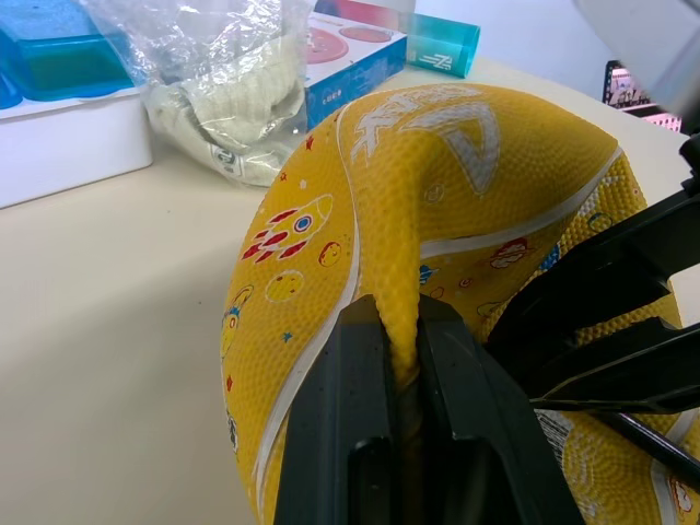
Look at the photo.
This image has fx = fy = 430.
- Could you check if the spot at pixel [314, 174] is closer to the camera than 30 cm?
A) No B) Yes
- B
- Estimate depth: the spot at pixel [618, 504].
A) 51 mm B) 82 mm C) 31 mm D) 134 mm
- D
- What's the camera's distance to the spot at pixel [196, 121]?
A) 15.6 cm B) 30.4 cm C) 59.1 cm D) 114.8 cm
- B
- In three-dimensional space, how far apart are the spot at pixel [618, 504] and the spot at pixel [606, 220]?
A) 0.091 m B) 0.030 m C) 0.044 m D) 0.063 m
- A
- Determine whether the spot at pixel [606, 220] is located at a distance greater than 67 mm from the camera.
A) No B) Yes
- B
